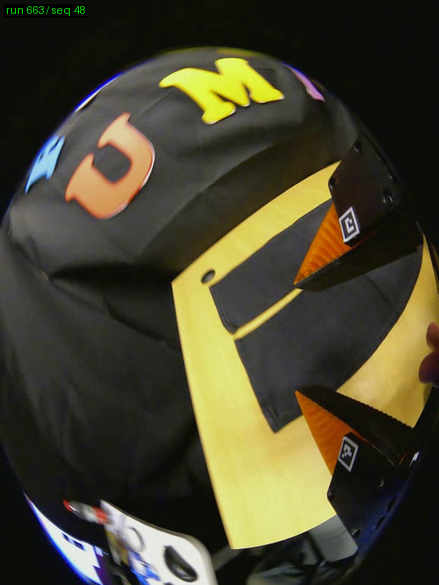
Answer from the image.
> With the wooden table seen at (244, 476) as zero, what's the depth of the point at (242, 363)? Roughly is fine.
It's 5 inches farther away.
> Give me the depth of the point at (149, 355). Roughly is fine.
Roughly 27 inches.
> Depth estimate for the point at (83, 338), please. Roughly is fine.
The depth is 20 inches.
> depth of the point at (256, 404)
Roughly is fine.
It's roughly 10 inches from the lens.
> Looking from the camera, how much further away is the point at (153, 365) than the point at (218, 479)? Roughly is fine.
By about 19 inches.
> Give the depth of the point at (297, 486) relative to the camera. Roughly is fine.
5 inches, roughly.
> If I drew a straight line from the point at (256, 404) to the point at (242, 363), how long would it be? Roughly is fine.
Estimated: 3 inches.
